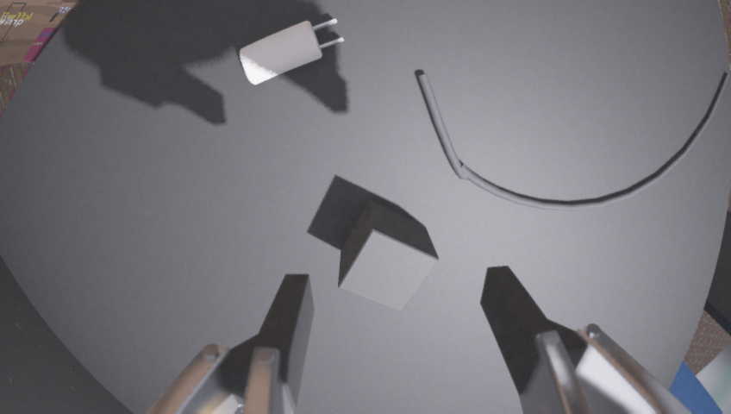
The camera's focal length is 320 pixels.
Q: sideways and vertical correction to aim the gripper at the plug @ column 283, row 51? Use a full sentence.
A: The alignment correction needed for the plug @ column 283, row 51 in the end effector's frame is 0.061 metres to the left and 0.088 metres up.
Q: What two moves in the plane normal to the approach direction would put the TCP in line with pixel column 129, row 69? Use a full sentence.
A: The lateral and vertical move bringing the gripper in line with pixel column 129, row 69 is 0.188 metres to the left and 0.094 metres up.
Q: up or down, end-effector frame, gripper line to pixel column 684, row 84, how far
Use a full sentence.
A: The up/down offset of pixel column 684, row 84 from the tool axis, in the gripper's own frame, is 0.107 metres up.
